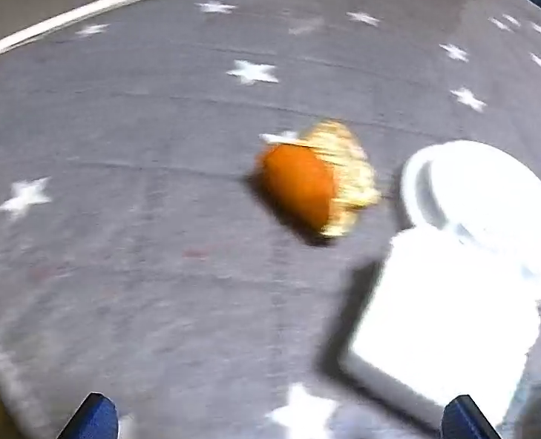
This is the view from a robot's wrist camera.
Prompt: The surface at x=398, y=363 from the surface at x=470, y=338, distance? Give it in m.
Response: around 0.023 m

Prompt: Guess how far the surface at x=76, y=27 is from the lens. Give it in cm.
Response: around 25.1 cm

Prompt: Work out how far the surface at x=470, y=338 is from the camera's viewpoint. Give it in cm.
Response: around 12.2 cm

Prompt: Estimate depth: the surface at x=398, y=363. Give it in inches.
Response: around 4.8 in

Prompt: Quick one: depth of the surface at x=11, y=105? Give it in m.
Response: around 0.199 m

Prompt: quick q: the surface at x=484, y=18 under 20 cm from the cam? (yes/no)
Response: no

